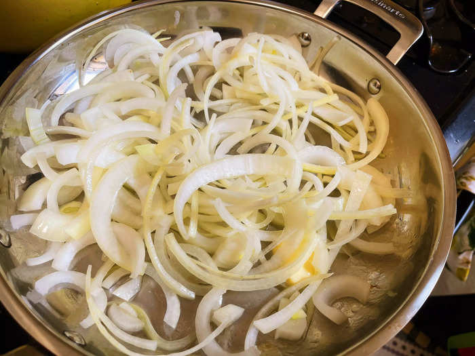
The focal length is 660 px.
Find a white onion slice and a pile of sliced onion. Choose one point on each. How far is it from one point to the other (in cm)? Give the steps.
White onion slice: pixel (169, 297), depth ≈ 40.6 cm
Pile of sliced onion: pixel (206, 183), depth ≈ 42.0 cm
Gap across the image ≈ 7.3 cm
Depth gap = 42.0 - 40.6 = 1.4 cm
Straight-line distance = √(gap across the image² + depth gap²) = √(7.3² + 1.4²) = 7.4 cm
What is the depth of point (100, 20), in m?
0.486
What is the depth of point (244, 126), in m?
0.465
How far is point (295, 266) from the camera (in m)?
0.408
